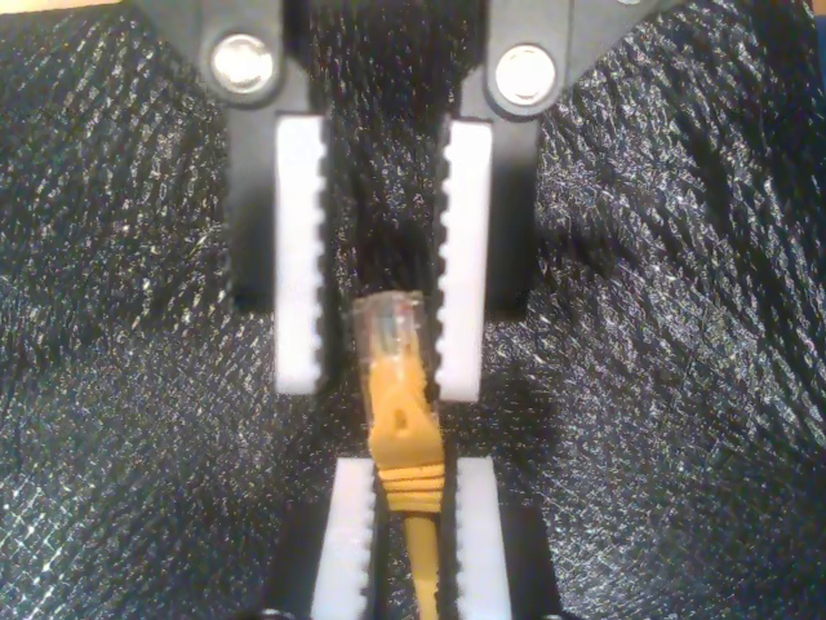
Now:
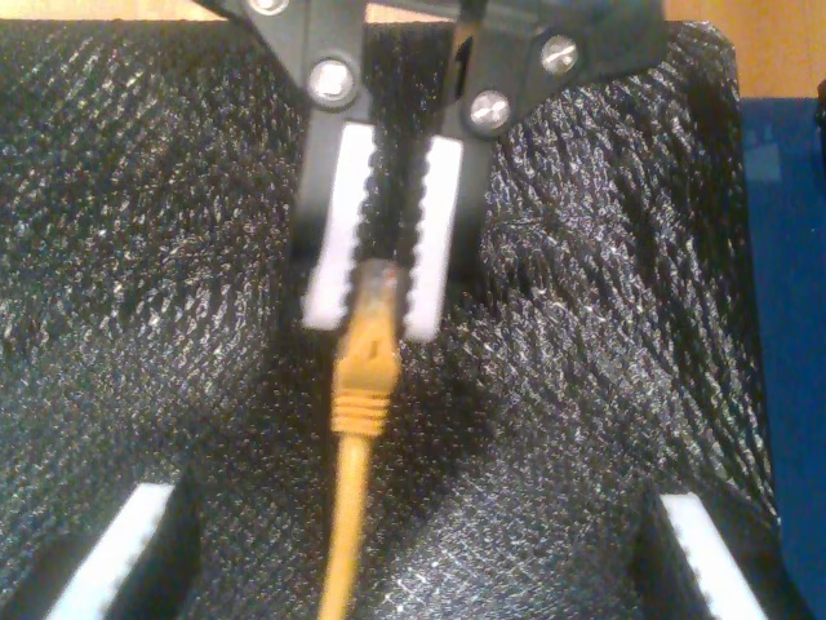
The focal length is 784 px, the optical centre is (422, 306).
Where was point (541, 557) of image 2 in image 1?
[621, 545]
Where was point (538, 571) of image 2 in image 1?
[619, 561]
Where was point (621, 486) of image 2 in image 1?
[707, 462]
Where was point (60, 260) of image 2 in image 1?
[85, 260]
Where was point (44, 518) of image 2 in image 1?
[90, 531]
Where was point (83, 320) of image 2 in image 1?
[113, 322]
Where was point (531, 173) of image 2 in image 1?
[579, 122]
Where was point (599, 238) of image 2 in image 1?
[662, 187]
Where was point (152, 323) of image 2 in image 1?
[185, 319]
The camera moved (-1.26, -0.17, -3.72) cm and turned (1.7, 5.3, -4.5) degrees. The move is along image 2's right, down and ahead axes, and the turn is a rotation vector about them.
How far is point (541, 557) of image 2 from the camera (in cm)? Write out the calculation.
In image 1: (621, 545)
Lens distortion: small
With the camera's turn undone = (621, 545) rotated by (-1.7, -5.3, 4.5) degrees = (527, 578)
Shift in y = 578 − 557 = 21 px
Pixels from centre = 578 − 306 = 272 px
Depth = (focal length × move down − pixels from centre × move ahead) / shift = (784 × (-0.17) − 272 × (-3.72)) / 21 = (-133.28 − (-1011.84)) / 21 = 878.56 / 21 = 41.8 cm
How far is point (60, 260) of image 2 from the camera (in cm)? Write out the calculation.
In image 1: (85, 260)
Lens distortion: small
With the camera's turn undone = (85, 260) rotated by (-1.7, -5.3, 4.5) degrees = (0, 251)
Shift in x = 0 − 60 = -60 px
Pixels from centre = 0 − 422 = -422 px
Depth = (focal length × move right − pixels from centre × move ahead) / shift = (784 × (-1.26) − (-422) × (-3.72)) / (-60) = (-987.84 − 1569.84) / (-60) = -2557.68 / (-60) = 42.6 cm
